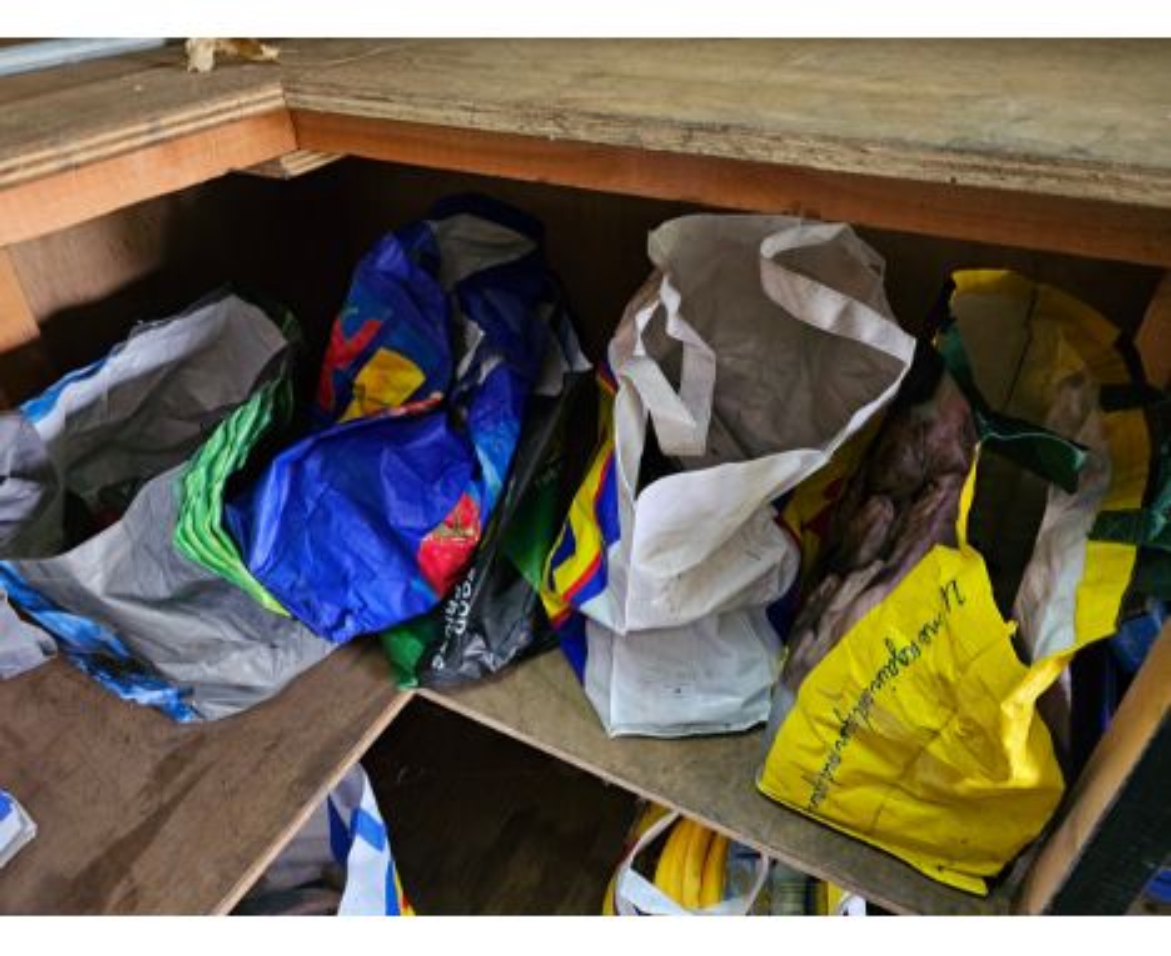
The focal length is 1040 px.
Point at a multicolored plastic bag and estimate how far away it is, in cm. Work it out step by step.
Location: (934, 609)
Opposite edges: (884, 844), (1049, 289)
Span in pixels = √((1049 - 884)² + (844 - 289)²) = 579 px
Real span ≈ 42.8 cm
Depth = focal length · real span / span in pixels = 1040 · 42.8 / 579 = 76.9 cm
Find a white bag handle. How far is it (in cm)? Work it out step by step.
Location: (691, 384)
Opposite edges: (664, 276), (689, 454)
Span in pixels = √((689 - 664)² + (454 - 276)²) = 180 px
Real span ≈ 13.3 cm
Depth = focal length · real span / span in pixels = 1040 · 13.3 / 180 = 76.8 cm
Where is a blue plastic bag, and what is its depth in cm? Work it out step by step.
Location: (409, 424)
Opposite edges: (309, 624), (509, 208)
Span in pixels = √((509 - 309)² + (624 - 208)²) = 462 px
Real span ≈ 38.5 cm
Depth = focal length · real span / span in pixels = 1040 · 38.5 / 462 = 86.7 cm
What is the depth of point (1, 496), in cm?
82.8
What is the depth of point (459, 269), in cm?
96.6
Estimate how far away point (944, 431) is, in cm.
82.9
